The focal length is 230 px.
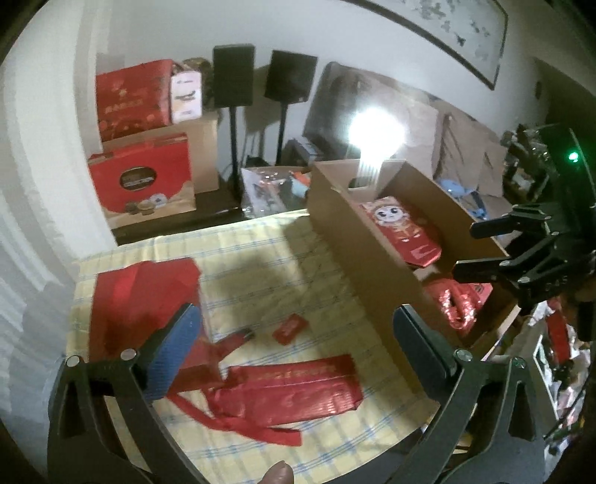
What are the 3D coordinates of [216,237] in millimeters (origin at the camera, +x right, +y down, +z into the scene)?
(-137, -5, 380)

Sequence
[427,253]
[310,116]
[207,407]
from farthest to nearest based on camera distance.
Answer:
1. [310,116]
2. [427,253]
3. [207,407]

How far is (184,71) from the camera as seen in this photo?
49.0 cm

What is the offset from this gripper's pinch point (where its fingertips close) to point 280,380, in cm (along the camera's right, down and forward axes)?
(-1.7, 12.5, 9.8)

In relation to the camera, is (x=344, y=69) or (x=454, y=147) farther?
(x=454, y=147)

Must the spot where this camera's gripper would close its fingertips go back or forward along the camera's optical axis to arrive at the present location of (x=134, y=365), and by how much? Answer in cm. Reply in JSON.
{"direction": "back", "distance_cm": 7.5}

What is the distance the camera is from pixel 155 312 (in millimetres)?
174

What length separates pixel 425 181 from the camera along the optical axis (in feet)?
1.376

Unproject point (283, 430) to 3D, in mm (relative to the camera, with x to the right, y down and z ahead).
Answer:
(-13, 203, 185)

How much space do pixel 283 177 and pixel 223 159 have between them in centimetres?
45.5

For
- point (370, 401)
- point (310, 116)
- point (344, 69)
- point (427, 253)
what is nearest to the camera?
point (370, 401)

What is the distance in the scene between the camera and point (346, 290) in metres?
0.343

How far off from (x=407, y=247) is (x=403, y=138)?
2.598ft

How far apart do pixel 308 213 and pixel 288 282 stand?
173 mm

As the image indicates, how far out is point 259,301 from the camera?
1.020 feet

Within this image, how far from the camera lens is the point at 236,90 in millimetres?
633

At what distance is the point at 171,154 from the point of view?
1.726 ft

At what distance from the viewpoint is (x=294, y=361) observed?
255 millimetres

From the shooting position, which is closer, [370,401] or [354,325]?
[370,401]

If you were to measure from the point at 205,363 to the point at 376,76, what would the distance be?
47.98 inches

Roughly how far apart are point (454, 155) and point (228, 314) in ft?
4.953

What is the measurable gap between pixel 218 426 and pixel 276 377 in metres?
0.092

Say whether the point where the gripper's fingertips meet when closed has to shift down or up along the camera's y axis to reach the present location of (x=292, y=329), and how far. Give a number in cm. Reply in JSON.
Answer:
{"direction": "down", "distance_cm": 8.1}

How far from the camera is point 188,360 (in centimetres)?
15.2

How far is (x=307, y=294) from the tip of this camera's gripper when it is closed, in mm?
204

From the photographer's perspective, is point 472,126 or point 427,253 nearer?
point 427,253

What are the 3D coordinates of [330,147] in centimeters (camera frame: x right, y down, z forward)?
(15.2, -40.2, 93.5)
